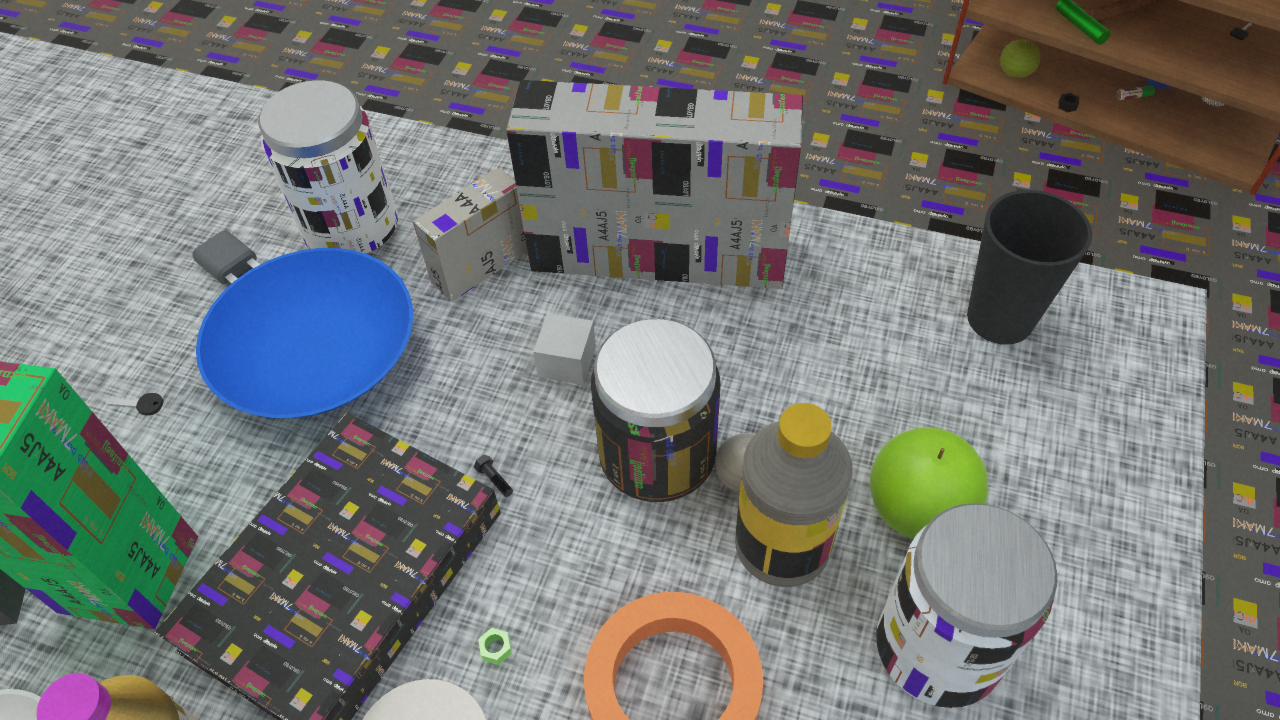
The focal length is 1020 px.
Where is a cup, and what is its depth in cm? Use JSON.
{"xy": [1015, 279], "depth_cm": 73.7}
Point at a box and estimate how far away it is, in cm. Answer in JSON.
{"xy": [656, 181], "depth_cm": 76.4}
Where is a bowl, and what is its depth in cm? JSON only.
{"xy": [304, 333], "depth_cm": 82.9}
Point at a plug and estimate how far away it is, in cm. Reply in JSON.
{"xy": [225, 257], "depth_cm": 86.2}
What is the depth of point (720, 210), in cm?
78.0
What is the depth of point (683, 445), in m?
0.671
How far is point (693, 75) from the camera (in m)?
2.000
